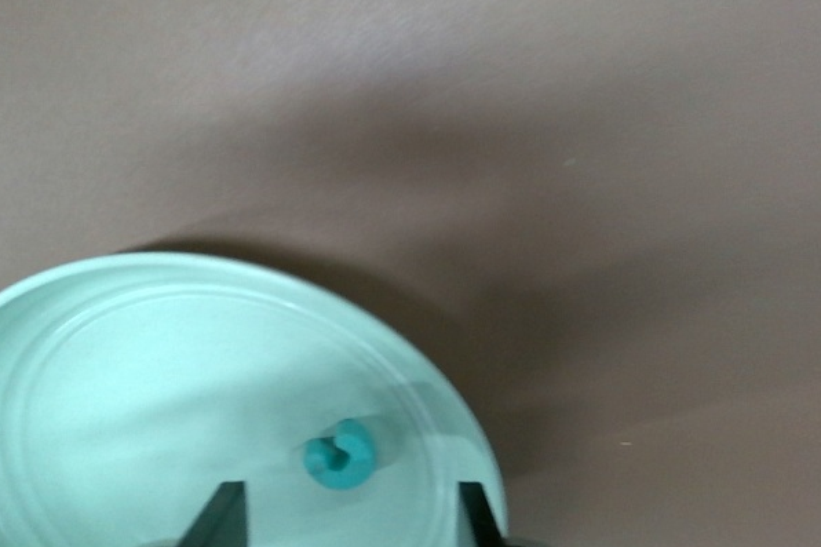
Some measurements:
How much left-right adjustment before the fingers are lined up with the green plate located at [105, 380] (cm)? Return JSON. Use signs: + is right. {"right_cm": -8.3}
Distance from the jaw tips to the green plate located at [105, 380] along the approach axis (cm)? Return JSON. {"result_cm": 1.6}
